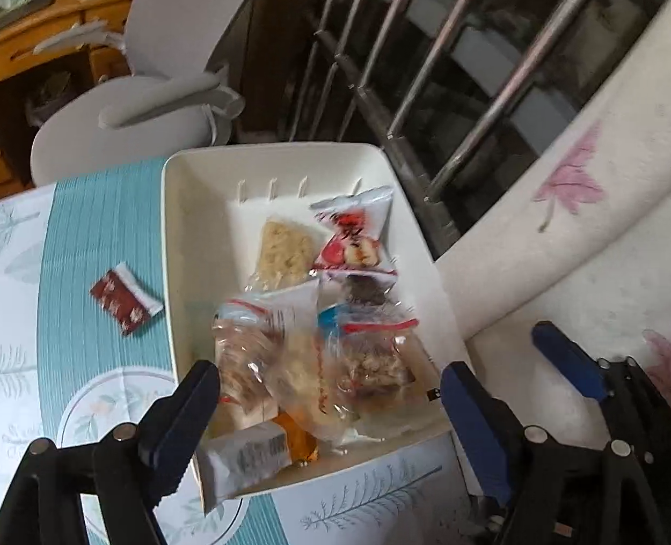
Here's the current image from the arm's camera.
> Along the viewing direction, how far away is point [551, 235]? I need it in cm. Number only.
15.4
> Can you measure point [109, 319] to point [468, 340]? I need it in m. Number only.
0.361
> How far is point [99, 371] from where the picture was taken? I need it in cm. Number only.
26.4
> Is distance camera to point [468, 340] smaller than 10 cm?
no
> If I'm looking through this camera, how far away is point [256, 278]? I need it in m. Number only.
0.319
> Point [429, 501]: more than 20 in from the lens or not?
no
